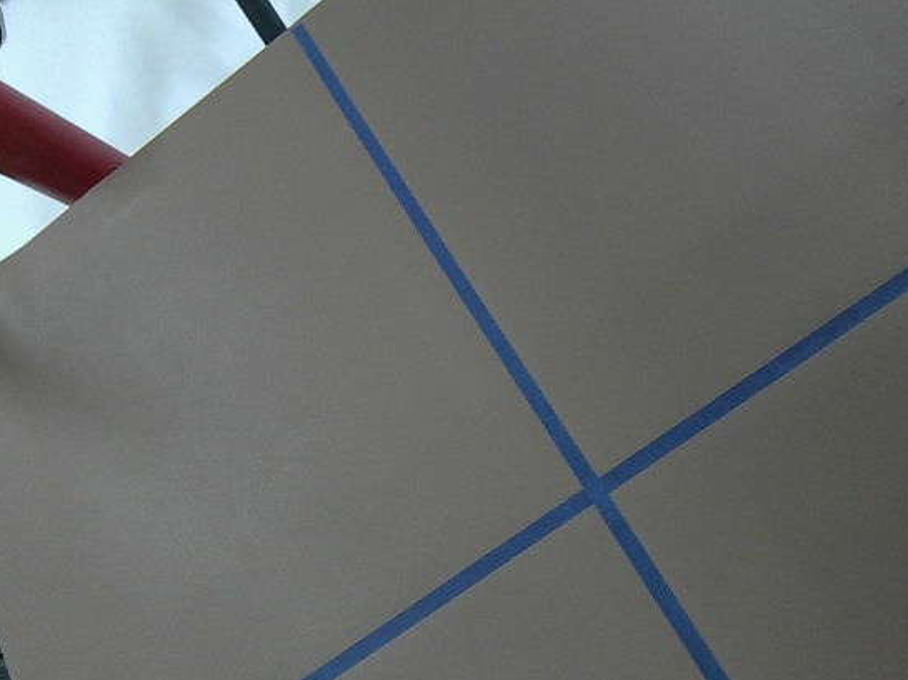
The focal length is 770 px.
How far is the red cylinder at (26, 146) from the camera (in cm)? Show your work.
True span ≈ 5.8 cm
Edges: (9, 176), (48, 110)
Span in pixels = sqrt((48 - 9)^2 + (176 - 110)^2) = 77 px
Depth = focal length * true span / span in pixels = 770 * 5.8 / 77 = 58.0 cm
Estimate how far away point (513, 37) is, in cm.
50.4
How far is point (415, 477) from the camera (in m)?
0.459
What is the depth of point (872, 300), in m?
0.404
